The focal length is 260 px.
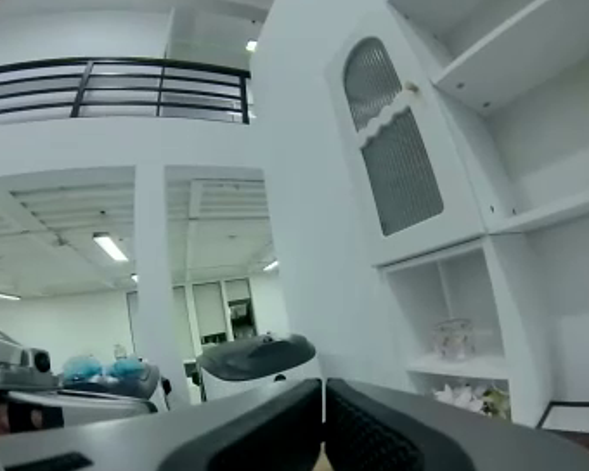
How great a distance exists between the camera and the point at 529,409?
0.31 metres

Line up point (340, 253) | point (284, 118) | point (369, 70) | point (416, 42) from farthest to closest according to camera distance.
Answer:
point (284, 118)
point (340, 253)
point (369, 70)
point (416, 42)

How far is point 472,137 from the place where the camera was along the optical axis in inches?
17.77

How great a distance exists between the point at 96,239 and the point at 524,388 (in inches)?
141.93

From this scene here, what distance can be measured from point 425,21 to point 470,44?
14.0 cm

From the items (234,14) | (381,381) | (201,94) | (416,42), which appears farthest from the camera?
(234,14)

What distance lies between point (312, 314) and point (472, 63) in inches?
55.61

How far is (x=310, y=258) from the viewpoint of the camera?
58.72 inches

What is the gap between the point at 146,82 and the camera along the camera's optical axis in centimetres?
222.6

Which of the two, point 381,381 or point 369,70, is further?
point 381,381

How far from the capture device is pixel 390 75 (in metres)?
0.53

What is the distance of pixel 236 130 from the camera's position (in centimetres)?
217.3

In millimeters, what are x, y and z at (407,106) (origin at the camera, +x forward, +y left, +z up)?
(491, -232, 277)

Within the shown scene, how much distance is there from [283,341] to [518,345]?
0.93 m

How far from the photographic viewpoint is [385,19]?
1.700ft

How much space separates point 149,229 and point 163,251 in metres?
0.18

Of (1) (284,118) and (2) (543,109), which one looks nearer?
(2) (543,109)

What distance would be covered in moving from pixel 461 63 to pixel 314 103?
107.5 cm

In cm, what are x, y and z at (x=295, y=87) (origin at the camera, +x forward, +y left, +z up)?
(155.9, 1.1, 94.2)

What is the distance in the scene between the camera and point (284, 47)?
170.9cm

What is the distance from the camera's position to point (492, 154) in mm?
485

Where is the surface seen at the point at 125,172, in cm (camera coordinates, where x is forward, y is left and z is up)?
(182.2, 127.9, 48.3)

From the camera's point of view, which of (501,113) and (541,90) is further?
(501,113)
